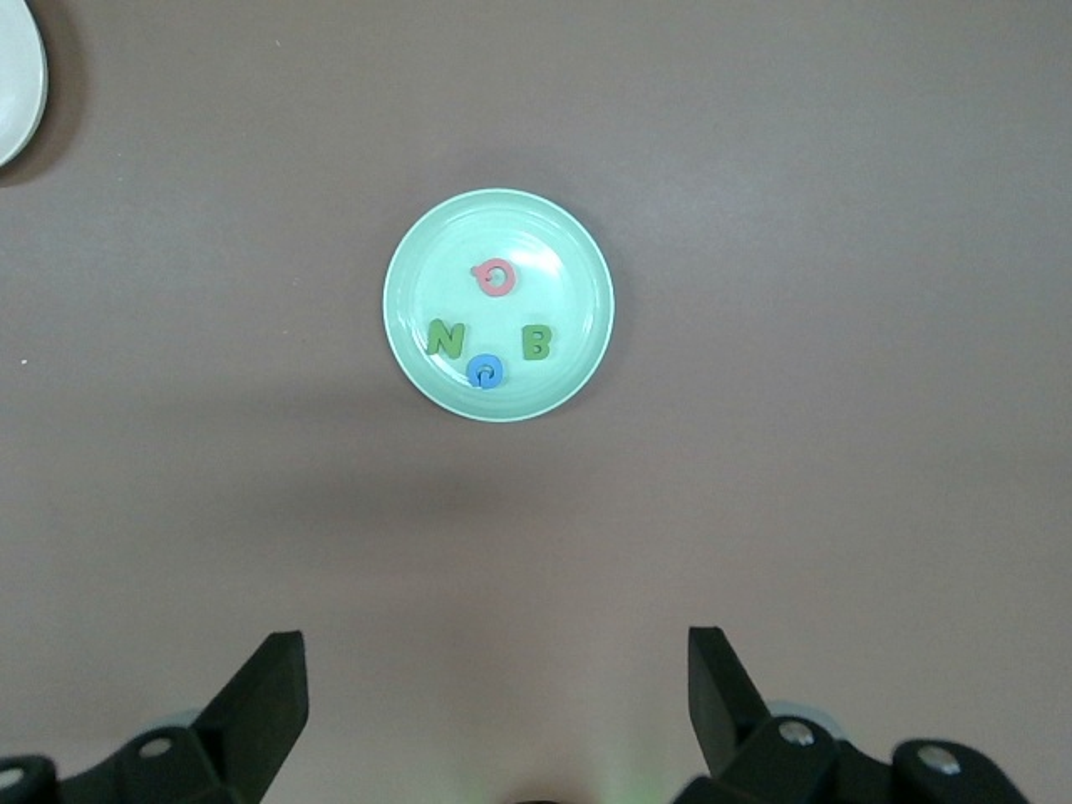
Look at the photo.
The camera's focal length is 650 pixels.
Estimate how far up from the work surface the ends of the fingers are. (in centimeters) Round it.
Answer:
44
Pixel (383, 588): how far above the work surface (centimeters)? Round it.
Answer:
0
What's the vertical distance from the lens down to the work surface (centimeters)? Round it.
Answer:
59
